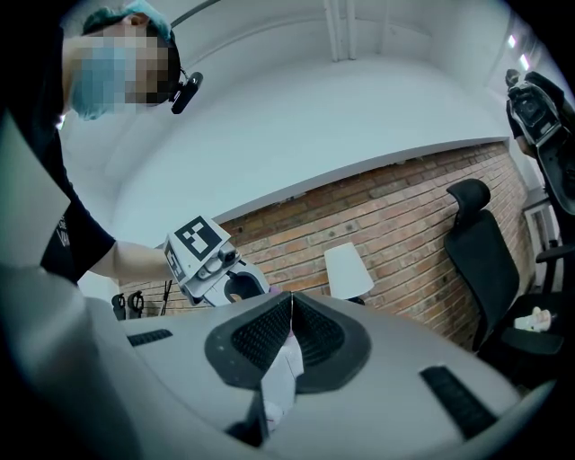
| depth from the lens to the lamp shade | 0.418 m |
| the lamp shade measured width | 0.129 m |
